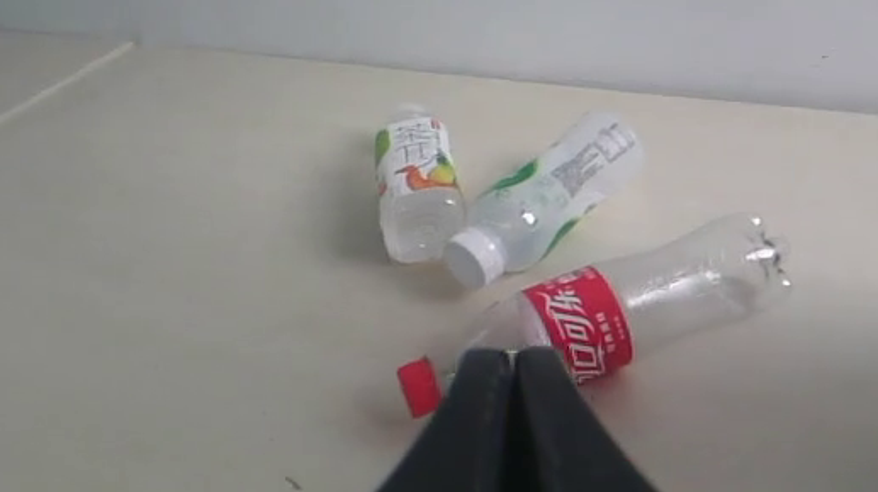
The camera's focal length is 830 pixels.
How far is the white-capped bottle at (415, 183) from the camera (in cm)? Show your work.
Real size: about 5.6 cm
Edges: (379, 186), (455, 181)
Size in pixels = sqrt((455 - 379)^2 + (186 - 181)^2) = 76 px
Depth = focal length * real size / size in pixels = 830 * 5.6 / 76 = 61.2 cm
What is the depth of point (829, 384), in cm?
47.8
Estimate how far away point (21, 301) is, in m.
0.662
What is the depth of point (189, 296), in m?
0.635
